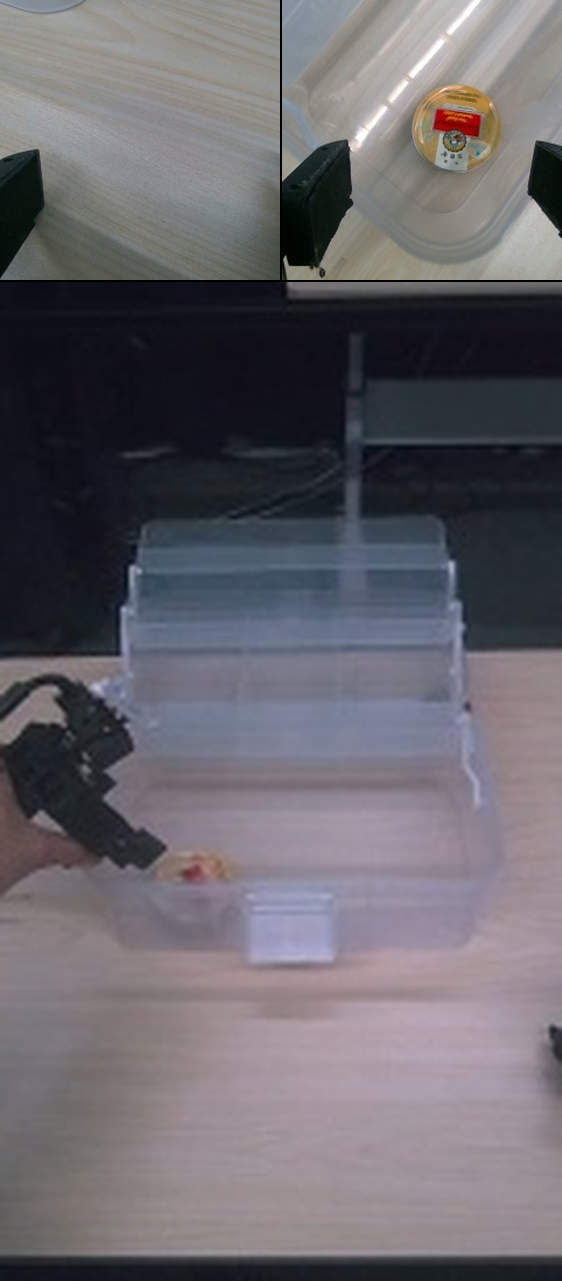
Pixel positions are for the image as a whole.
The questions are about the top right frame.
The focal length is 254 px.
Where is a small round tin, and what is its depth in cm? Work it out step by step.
Location: (457, 127)
Opposite edges: (413, 128), (500, 128)
Size in pixels = 500 − 413 = 87 px
True size ≈ 7.0 cm
Distance = focal length × true size / size in pixels = 254 × 7.0 / 87 = 20.4 cm
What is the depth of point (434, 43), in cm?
23.9
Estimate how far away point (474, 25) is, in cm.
23.9
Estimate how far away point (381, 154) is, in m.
0.228
